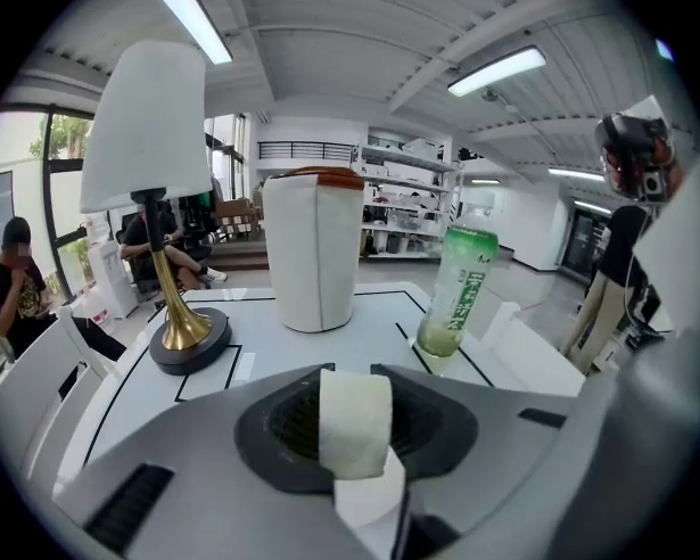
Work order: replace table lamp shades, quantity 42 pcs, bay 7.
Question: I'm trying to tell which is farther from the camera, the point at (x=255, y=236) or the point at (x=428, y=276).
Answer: The point at (x=255, y=236).

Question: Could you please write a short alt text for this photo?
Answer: A wide-angle view of a white table with a lamp, a tall off-white container and a bottle in a workshop-like room.

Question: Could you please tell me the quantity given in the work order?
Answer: 42 pcs

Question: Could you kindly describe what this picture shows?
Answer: Seen from a robot or gripper camera, a white table marked with dark lines holds a lamp, a tall off-white container and a green-and-clear bottle, with people, chairs and shelves around the room.

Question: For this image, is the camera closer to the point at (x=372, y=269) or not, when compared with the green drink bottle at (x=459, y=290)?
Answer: No.

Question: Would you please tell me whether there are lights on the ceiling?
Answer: Yes, there are bright lights on the ceiling.

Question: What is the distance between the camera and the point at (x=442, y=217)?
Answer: 329 cm.

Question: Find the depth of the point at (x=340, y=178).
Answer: 18 cm.

